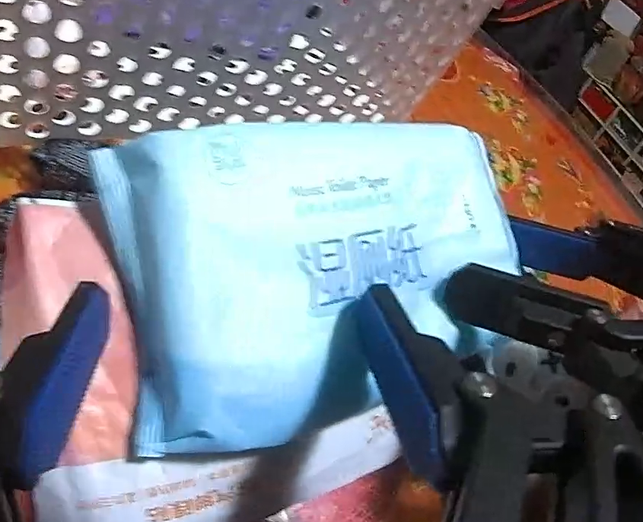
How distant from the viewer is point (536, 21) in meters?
0.686

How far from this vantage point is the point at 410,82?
243 millimetres

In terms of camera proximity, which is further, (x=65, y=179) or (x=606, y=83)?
(x=606, y=83)

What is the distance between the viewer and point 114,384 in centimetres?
11.6

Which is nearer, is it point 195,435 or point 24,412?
point 24,412

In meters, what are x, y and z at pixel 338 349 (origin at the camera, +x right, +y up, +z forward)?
(0.005, -0.023, 0.120)

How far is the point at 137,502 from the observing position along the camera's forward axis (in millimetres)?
111

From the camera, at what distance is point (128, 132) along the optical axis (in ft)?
0.610

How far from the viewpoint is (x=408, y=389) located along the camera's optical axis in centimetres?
9.0

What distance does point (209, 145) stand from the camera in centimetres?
11.9

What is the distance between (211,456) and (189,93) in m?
0.140

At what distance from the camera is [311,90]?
0.702 feet

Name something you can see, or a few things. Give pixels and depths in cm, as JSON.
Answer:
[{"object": "blue wet-wipe pack", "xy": [291, 274], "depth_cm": 11.9}, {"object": "white basket", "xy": [185, 30], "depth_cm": 14.7}]

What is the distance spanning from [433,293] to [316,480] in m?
0.071

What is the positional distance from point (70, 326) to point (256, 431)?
51 millimetres

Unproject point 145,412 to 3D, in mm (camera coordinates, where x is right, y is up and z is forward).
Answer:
(-41, -39, 106)

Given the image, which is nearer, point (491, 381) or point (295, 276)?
point (491, 381)

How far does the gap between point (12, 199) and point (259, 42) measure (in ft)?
0.377
